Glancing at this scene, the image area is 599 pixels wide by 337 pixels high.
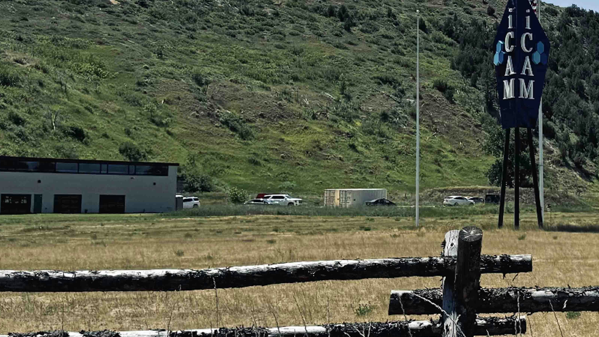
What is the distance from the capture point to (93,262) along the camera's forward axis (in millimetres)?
22573

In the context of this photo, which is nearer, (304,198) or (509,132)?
(509,132)

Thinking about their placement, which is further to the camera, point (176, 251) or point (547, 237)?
point (547, 237)

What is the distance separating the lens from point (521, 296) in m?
6.58

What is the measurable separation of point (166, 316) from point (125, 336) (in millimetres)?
6987

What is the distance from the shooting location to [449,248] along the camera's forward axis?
6.31m

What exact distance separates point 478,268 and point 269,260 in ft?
55.3

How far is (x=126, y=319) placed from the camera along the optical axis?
529 inches

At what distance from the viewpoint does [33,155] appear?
74.6m

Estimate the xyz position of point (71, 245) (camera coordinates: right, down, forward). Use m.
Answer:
(-9.11, 3.07, 31.07)

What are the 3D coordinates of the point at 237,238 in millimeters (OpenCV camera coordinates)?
(-2826, 3181, 34895)

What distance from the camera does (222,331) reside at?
706 centimetres

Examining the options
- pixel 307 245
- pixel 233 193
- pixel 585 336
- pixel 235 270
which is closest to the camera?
pixel 235 270

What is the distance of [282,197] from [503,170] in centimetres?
3547

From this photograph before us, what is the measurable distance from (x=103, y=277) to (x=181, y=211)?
5598 centimetres

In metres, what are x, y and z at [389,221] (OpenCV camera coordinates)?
(6.05, 3.57, 50.51)

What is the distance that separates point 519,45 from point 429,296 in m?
35.0

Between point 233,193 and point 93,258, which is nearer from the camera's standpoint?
point 93,258

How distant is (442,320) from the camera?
648 cm

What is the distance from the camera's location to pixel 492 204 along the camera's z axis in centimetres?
7712

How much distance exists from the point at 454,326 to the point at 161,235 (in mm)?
32466

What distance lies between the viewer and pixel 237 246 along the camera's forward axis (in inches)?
1164

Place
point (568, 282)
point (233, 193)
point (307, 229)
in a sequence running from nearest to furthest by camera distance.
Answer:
point (568, 282) < point (307, 229) < point (233, 193)
